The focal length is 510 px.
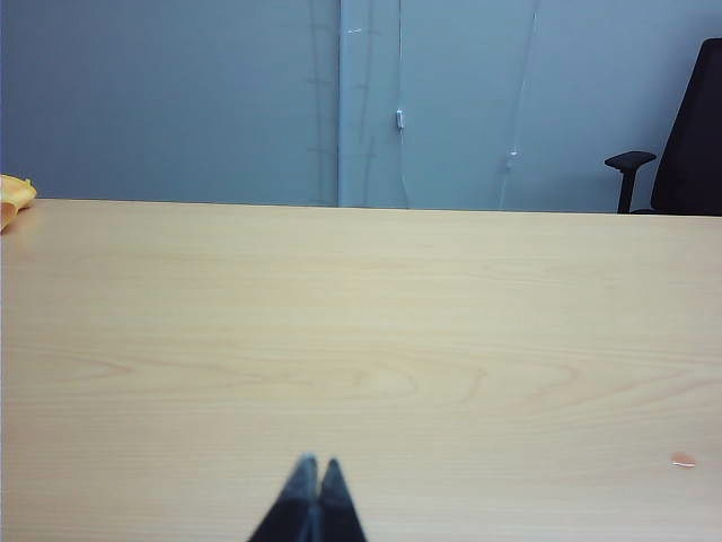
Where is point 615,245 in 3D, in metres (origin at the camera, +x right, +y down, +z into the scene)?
(0.304, -0.033, 0.639)

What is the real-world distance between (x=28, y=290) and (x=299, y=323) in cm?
27.1

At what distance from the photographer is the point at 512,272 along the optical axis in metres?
0.560

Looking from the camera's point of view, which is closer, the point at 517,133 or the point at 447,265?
the point at 447,265

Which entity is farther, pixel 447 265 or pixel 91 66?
pixel 91 66

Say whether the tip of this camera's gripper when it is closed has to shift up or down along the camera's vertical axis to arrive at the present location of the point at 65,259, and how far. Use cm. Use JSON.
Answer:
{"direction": "up", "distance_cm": 5.2}

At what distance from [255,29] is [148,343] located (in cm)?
163.0

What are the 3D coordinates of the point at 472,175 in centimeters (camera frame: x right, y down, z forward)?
(39.8, -37.9, 200.7)

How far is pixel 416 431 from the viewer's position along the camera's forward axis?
1.114 ft

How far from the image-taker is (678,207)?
177.9 cm

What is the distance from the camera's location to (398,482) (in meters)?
0.301

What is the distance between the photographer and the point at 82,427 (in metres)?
0.334

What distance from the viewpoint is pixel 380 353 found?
41.6cm

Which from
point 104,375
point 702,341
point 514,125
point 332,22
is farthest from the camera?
point 514,125

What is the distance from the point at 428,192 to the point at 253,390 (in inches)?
68.78

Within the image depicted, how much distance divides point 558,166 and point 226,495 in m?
1.952

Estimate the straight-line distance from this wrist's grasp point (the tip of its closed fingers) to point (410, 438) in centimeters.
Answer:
25.0

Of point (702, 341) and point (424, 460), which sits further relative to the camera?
point (702, 341)

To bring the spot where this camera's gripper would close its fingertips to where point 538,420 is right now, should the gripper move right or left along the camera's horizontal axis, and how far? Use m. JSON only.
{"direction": "right", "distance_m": 0.124}

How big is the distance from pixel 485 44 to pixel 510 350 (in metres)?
1.642

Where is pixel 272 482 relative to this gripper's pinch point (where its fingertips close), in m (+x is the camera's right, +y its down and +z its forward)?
(-0.048, 0.085, 0.205)

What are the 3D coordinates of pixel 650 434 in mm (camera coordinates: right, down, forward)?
(186, 108, 343)

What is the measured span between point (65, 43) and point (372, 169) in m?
1.158

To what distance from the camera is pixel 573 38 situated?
178.6 centimetres

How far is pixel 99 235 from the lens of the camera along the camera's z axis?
62.1 centimetres

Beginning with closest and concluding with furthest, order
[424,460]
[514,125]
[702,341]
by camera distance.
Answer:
[424,460] < [702,341] < [514,125]

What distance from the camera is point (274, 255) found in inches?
22.97
